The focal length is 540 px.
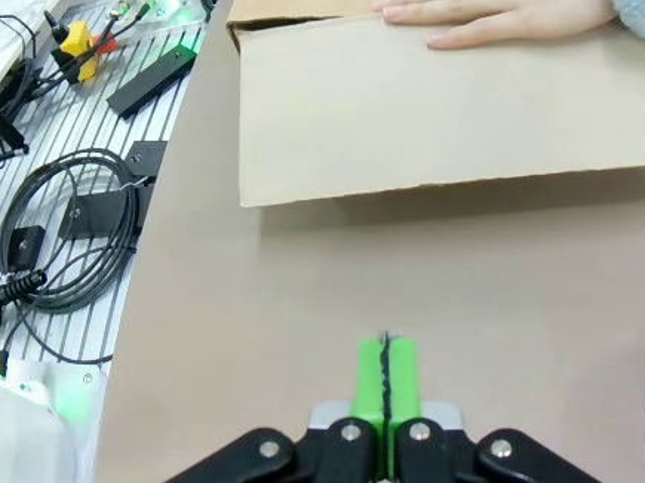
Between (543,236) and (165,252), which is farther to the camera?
(165,252)

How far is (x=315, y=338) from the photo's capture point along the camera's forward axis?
1.084ft

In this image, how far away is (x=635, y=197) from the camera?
33.0 cm

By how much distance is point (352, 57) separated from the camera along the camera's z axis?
0.326 metres

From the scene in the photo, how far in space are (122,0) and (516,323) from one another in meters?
0.843

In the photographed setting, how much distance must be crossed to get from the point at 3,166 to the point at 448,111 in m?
0.763

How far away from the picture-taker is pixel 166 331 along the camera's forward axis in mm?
356

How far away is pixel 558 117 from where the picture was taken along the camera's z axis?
286 millimetres

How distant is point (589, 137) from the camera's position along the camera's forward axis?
11.02 inches

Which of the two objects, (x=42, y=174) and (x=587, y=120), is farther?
(x=42, y=174)

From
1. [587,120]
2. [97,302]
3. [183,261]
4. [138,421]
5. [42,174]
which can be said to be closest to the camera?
[587,120]

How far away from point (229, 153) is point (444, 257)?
0.202 m

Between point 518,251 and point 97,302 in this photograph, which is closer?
point 518,251

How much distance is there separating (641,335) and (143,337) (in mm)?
331

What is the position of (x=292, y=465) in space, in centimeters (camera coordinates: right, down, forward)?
(-0.6, 4.5, 10.0)

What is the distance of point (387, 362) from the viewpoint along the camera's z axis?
5.31 inches

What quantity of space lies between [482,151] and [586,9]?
112 mm

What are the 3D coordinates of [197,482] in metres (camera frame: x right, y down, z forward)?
(-0.024, 0.046, 0.092)

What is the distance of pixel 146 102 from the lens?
2.454ft

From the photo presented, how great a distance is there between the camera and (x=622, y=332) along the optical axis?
0.934 feet

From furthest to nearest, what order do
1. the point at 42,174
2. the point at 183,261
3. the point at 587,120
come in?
the point at 42,174
the point at 183,261
the point at 587,120

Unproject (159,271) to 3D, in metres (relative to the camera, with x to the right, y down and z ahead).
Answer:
(-0.122, 0.023, 0.385)

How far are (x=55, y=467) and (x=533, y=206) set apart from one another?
0.481m
